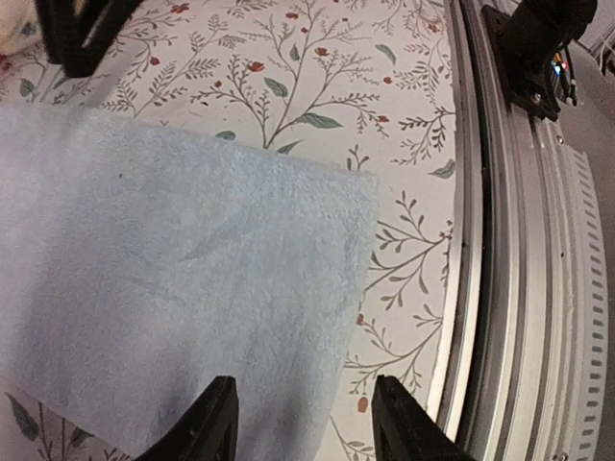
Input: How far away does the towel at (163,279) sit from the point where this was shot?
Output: 0.144 m
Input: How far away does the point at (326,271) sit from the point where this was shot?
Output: 0.158 m
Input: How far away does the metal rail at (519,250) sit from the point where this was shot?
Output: 0.195 m
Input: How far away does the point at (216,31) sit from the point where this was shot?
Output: 0.231 m
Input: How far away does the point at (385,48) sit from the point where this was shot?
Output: 0.251 m
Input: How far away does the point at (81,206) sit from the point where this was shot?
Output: 0.149 m
